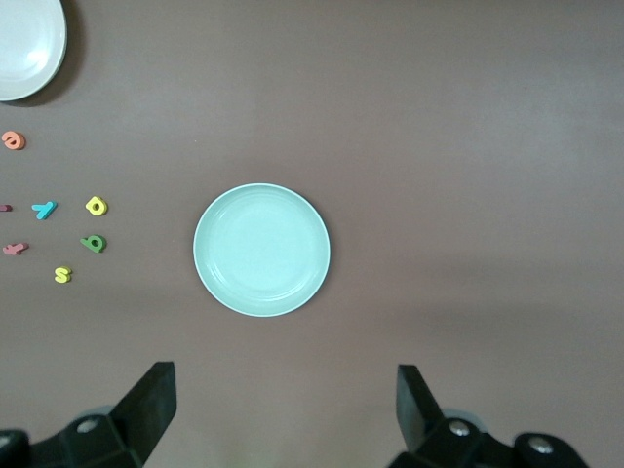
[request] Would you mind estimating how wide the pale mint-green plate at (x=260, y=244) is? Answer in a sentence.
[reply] Side to side, the width of the pale mint-green plate at (x=260, y=244) is about 7.9 inches.
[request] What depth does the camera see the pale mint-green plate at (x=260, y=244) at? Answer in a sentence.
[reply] The range from the camera to the pale mint-green plate at (x=260, y=244) is 22.2 inches.
